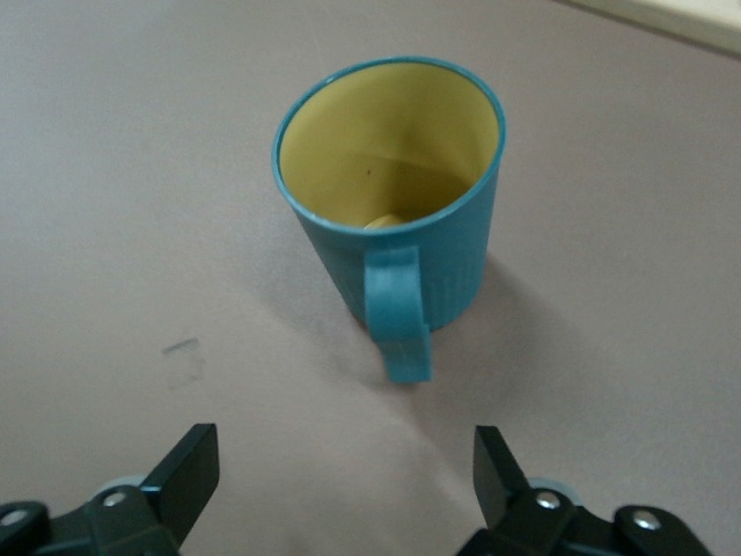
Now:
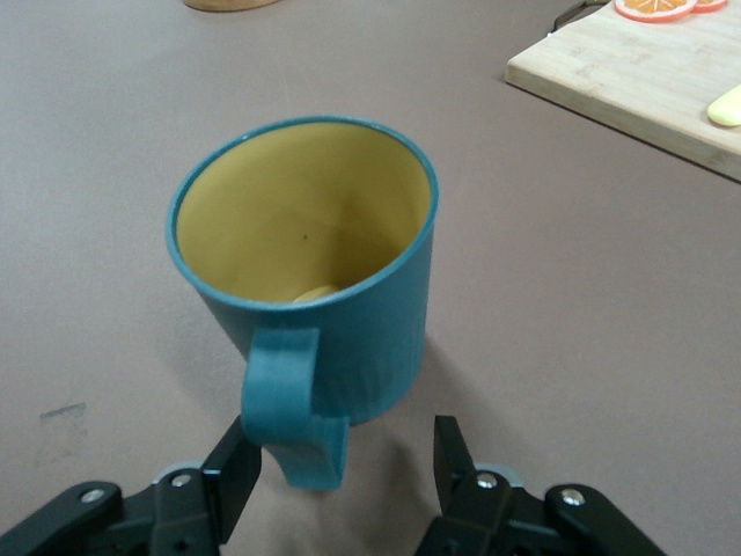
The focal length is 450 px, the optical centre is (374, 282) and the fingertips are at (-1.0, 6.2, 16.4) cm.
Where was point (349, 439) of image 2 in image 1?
[431, 342]
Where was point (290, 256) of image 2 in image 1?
[358, 191]
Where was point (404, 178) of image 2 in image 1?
[467, 110]
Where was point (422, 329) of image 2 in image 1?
[486, 244]
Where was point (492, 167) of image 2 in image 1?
[526, 83]
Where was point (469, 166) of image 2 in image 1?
[504, 85]
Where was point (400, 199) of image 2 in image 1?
[461, 127]
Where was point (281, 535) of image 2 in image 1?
[384, 423]
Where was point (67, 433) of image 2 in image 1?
[188, 363]
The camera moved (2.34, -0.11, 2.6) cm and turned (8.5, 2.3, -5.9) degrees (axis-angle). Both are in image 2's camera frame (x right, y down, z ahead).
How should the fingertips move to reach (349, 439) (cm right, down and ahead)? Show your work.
Same point in image 1: (431, 342)
Lens distortion: small
With the camera's turn undone = (431, 342) rotated by (-8.5, -2.3, 5.9) degrees = (404, 416)
Shift in x = 404 - 349 = 55 px
Pixels from centre = 404 - 374 = 30 px
Depth = (focal length * move right - pixels from centre * move ahead) / shift = (450 * 2.34 - 30 * 2.6) / 55 = (1053 - 78) / 55 = 975 / 55 = 17.7 cm
Right of the camera = (x - centre x) * depth / focal length = (349 - 374) * 17.7 / 450 = -1.0 cm
Down from the camera = (y - centre y) * depth / focal length = (439 - 282) * 17.7 / 450 = 6.2 cm
Offset = (right, down, depth) - fingertips = (-1.0, 6.2, 17.7) - (-1.0, 6.2, 16.4) = (0.0, 0.0, 1.3) cm
Between the fingers? maybe
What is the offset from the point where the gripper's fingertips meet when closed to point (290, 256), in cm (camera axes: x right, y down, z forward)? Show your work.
Same point in image 1: (358, 191)
Lens distortion: small
With the camera's turn undone = (358, 191) rotated by (-8.5, -2.3, 5.9) degrees = (346, 257)
Shift in x = 346 - 290 = 56 px
Pixels from centre = 346 - 374 = -28 px
Depth = (focal length * move right - pixels from centre * move ahead) / shift = (450 * 2.34 - (-28) * 2.6) / 56 = (1053 - (-72.8)) / 56 = 1125.8 / 56 = 20.1 cm
Right of the camera = (x - centre x) * depth / focal length = (290 - 374) * 20.1 / 450 = -3.8 cm
Down from the camera = (y - centre y) * depth / focal length = (256 - 282) * 20.1 / 450 = -1.2 cm
Offset = (right, down, depth) - fingertips = (-3.8, -1.2, 20.1) - (-1.0, 6.2, 16.4) = (-2.8, -7.4, 3.7) cm
Between the fingers? no
